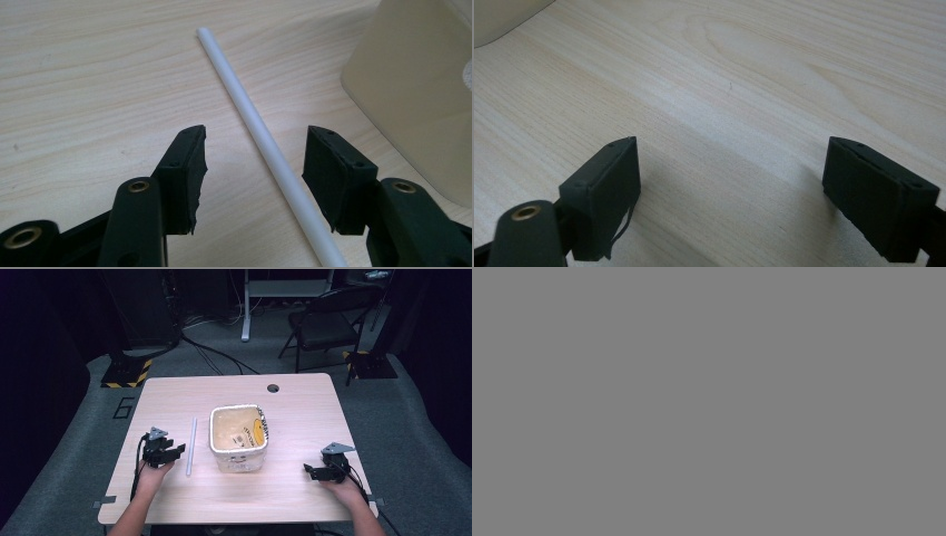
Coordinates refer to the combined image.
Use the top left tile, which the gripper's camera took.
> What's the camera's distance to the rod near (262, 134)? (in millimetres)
171 millimetres
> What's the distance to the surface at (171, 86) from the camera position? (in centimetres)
19.4 centimetres
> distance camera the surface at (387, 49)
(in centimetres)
15.6 centimetres
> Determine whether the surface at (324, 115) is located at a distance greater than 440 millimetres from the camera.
no
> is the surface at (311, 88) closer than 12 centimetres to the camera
no
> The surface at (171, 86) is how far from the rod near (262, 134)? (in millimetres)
83 millimetres
